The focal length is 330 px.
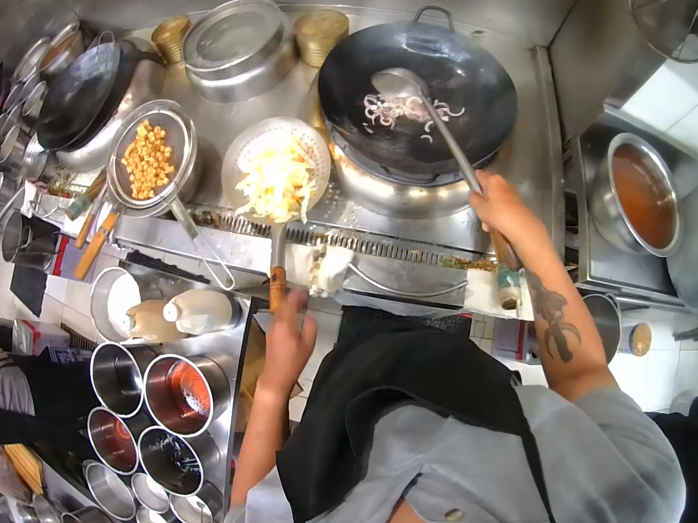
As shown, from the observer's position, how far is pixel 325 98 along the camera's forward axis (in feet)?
2.184

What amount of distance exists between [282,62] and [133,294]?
29.25 inches

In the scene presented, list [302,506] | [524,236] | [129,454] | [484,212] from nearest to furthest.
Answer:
1. [302,506]
2. [524,236]
3. [484,212]
4. [129,454]

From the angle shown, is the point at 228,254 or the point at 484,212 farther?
the point at 228,254

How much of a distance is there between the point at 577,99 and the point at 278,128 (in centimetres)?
88.5

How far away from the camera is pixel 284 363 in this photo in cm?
46.0

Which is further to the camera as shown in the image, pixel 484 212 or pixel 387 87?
pixel 387 87

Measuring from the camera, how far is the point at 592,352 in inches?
12.71

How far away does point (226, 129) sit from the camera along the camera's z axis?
34.37 inches

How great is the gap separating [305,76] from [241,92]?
0.203 metres

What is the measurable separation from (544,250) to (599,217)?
403 millimetres

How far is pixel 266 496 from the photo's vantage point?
252mm

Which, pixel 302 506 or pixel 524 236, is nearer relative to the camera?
pixel 302 506

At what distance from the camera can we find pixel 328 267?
66.3cm

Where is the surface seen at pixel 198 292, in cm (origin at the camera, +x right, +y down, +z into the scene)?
(-27.3, 5.8, 55.2)

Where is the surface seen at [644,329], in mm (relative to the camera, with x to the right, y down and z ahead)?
(1311, 330, 1002)

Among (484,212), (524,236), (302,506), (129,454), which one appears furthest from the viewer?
(129,454)

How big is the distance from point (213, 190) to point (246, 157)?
0.138 meters

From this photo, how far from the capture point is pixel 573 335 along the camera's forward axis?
0.342 metres

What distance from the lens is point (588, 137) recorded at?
0.598 metres

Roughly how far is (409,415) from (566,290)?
261 mm

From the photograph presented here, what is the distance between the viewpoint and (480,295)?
66.5 centimetres

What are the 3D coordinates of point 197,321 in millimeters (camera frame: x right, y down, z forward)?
(-275, 111, 548)
